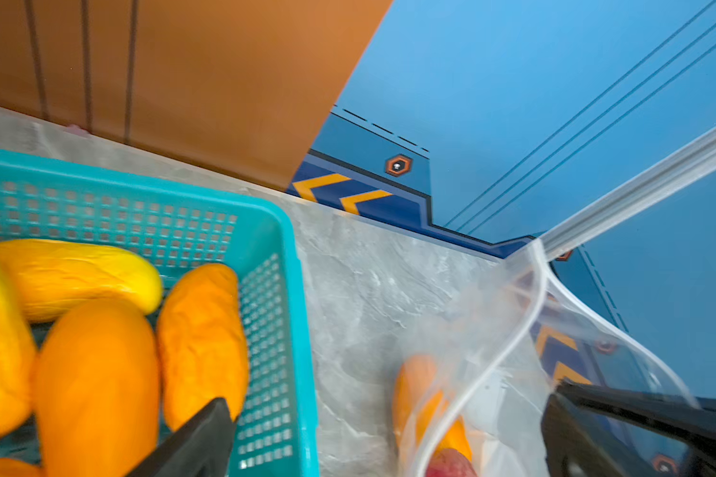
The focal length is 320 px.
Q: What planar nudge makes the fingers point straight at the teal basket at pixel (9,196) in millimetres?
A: 276 left / 4 up
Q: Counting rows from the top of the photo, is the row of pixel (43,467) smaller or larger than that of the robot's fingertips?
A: Larger
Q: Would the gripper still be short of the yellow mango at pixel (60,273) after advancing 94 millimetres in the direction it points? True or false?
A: True
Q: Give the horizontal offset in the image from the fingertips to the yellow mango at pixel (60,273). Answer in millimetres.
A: 251 left
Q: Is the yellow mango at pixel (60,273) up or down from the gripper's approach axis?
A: down
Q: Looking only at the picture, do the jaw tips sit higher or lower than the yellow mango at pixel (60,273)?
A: Lower
